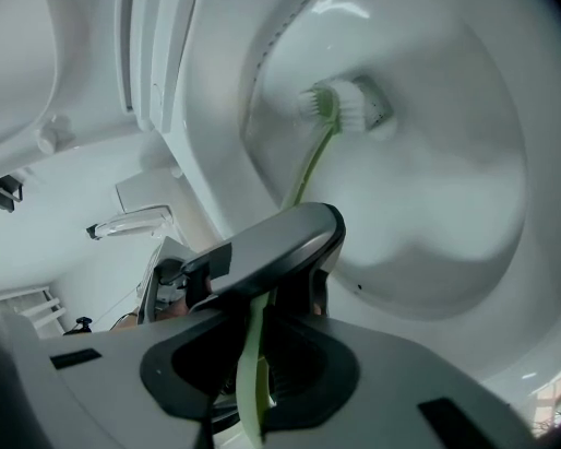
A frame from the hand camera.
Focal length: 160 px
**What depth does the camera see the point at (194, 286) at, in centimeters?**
11 cm.

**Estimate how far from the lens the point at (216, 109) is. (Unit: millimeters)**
189 mm.

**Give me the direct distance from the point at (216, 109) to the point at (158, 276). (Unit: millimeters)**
219 mm.

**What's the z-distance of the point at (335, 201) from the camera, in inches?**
11 in.

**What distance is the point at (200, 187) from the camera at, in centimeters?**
21 cm.

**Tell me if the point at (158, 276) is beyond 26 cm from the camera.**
No.

